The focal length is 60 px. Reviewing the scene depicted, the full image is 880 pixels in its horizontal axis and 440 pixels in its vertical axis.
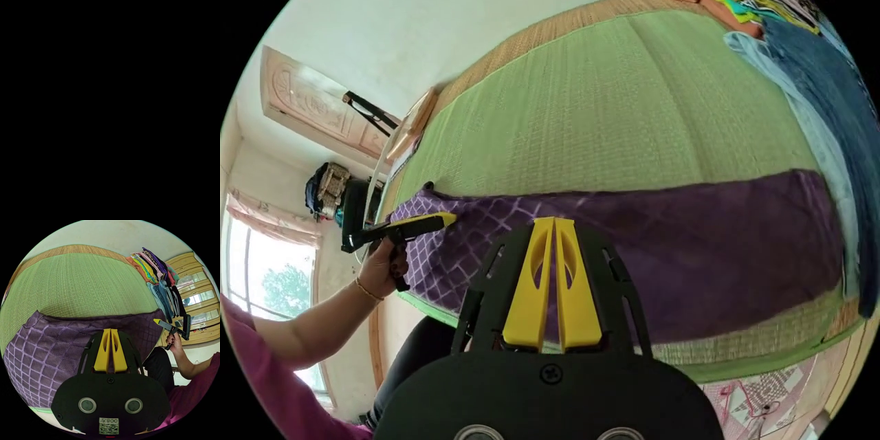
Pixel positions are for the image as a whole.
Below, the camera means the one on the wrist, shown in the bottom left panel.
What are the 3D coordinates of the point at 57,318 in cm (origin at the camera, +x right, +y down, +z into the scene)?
(-20.1, -5.2, 19.4)

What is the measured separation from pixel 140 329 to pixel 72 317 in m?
0.38

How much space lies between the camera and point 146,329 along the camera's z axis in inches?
16.82

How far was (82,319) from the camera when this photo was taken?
0.24 metres

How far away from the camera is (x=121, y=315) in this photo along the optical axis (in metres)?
0.34

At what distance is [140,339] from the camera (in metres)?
0.38

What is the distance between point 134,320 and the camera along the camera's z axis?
0.37 meters

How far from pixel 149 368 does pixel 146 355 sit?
10.7 centimetres

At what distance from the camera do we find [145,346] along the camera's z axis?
1.294 ft

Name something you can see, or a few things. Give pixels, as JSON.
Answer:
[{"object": "green woven mat", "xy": [80, 284]}, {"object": "wooden cabinet", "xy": [197, 288]}, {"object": "purple long pants", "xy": [57, 348]}]

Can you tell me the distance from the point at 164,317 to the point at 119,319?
0.71 meters

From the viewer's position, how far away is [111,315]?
308 millimetres

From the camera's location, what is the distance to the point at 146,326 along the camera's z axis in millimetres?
432

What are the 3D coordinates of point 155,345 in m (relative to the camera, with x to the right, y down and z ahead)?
(0.368, 0.111, 0.456)
